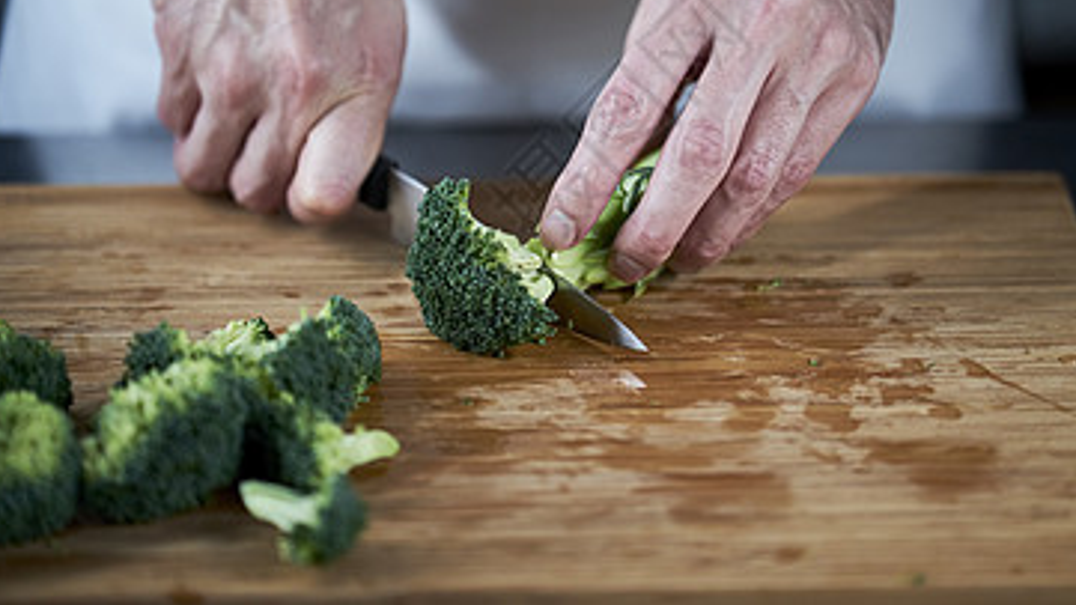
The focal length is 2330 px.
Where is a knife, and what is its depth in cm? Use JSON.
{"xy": [564, 293], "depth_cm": 75.7}
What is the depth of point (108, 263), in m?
0.809
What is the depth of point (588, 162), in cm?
75.4
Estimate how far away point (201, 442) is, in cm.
65.0
